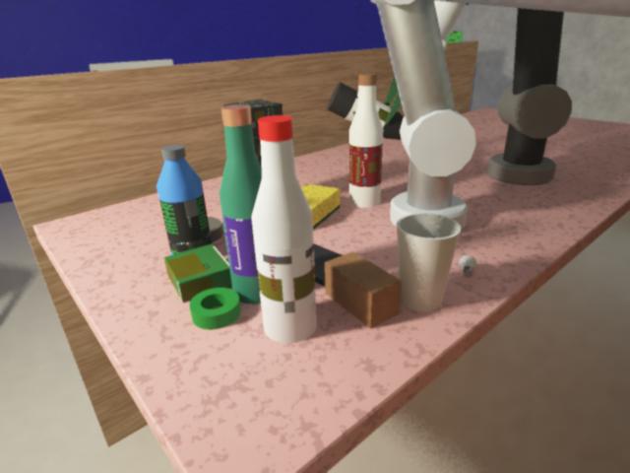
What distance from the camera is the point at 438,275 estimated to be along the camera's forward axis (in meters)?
0.46

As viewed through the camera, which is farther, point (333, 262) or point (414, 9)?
point (414, 9)

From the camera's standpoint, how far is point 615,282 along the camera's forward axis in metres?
1.71

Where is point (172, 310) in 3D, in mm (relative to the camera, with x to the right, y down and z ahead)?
(-174, 91, 505)

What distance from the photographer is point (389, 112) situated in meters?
0.82

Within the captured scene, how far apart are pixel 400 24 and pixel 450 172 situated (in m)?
0.22

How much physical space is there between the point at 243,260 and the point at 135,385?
170 millimetres

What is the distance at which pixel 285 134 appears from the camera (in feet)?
1.20

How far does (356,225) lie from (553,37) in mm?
501

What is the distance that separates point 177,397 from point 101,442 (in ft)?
3.09

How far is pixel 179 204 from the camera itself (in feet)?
1.84

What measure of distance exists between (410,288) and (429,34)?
343 mm

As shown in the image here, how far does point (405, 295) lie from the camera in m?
0.49

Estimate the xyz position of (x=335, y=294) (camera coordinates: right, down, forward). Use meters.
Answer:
(0.025, 0.070, 0.506)

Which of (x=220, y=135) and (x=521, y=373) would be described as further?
(x=521, y=373)

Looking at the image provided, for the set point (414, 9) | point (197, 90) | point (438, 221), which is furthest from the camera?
point (197, 90)

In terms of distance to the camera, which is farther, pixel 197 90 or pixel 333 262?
pixel 197 90

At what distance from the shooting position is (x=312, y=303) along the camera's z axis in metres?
0.44

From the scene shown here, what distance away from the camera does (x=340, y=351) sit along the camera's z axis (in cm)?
43.2

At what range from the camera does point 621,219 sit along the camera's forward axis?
2.24 metres

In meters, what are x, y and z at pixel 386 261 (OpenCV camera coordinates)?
(0.103, 0.036, 0.595)

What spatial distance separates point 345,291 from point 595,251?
1.93m

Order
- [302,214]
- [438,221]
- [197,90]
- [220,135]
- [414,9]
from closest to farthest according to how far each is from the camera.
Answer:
[302,214]
[438,221]
[414,9]
[197,90]
[220,135]
